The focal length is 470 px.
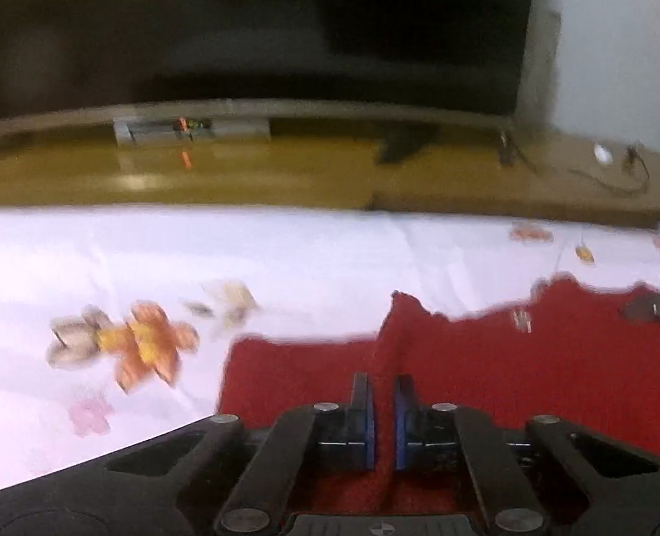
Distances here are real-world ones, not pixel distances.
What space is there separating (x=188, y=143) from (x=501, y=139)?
21.98 inches

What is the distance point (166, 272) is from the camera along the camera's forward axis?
25.0 cm

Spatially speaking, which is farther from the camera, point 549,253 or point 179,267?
point 549,253

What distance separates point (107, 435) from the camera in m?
0.158

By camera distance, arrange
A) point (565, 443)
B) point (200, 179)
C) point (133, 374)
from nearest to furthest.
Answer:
point (565, 443)
point (133, 374)
point (200, 179)

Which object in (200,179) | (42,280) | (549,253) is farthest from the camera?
(200,179)

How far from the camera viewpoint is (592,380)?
0.570ft

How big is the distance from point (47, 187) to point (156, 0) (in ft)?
1.092

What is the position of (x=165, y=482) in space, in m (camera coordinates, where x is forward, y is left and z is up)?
(0.070, 0.029, -0.035)

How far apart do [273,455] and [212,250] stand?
0.203 metres

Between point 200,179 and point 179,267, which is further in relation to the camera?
point 200,179

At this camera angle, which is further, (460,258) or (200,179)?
(200,179)

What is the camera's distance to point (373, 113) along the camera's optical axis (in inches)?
28.61

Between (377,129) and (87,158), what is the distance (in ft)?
1.657

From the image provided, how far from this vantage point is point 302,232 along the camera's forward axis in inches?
11.69

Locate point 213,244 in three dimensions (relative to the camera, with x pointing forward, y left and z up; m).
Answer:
(0.279, 0.070, 0.015)

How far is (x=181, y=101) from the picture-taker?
0.713 m

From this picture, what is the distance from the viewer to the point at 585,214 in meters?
0.611

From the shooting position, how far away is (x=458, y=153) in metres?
0.747

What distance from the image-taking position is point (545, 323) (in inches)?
8.29

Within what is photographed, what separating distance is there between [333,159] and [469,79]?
10.10 inches

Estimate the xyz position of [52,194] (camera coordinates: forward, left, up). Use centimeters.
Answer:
(61.9, 42.5, 11.1)

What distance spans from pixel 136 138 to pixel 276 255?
0.606 m
